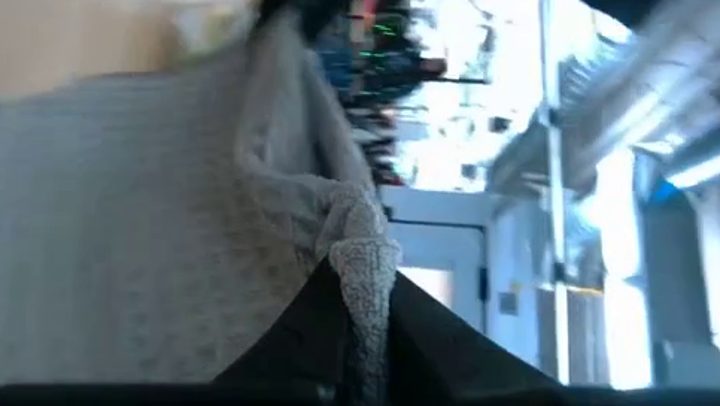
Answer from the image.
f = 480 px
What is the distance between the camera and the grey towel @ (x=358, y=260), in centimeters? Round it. About 9 cm.
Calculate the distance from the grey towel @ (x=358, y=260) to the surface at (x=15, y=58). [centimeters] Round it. About 21 cm.
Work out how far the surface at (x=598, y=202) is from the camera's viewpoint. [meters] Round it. About 3.41 m.
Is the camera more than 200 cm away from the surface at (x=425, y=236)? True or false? True.
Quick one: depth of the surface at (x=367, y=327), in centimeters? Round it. About 8 cm.
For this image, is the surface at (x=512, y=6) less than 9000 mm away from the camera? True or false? True.
